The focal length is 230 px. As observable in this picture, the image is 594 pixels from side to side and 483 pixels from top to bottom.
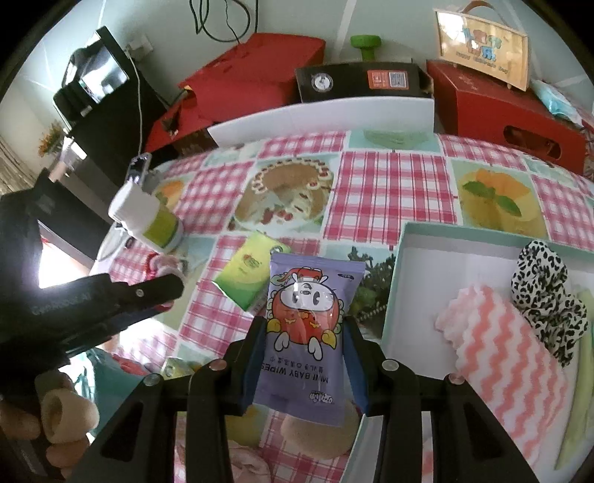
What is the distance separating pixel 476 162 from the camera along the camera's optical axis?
0.603 ft

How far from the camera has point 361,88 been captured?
0.808 feet

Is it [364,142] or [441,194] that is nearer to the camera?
[441,194]

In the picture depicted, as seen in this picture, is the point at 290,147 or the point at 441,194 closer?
the point at 441,194

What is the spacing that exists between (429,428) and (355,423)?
0.172ft

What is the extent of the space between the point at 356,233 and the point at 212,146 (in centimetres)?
56.6

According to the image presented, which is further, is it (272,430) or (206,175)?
(206,175)

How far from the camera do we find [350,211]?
0.682ft

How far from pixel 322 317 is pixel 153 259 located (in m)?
0.136

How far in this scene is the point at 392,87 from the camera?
23.2cm

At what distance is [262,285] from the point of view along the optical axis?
0.173 m

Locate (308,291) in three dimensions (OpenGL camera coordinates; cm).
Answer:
(0.4, -1.6, -12.1)

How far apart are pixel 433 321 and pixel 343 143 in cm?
22.6

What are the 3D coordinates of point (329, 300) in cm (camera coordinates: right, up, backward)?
(1.5, -2.0, -11.8)

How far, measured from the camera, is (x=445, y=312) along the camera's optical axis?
135 mm

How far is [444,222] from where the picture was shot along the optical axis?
17.2 centimetres

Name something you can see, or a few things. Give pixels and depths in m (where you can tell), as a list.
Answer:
- pale green open box (393, 297): 0.143 m
- white board (319, 114): 0.295 m
- green tissue pack (248, 275): 0.180 m
- leopard-print scrunchie (546, 297)
- black box (360, 80): 0.238 m
- pink zigzag cloth (508, 356)

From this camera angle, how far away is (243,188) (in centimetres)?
27.6
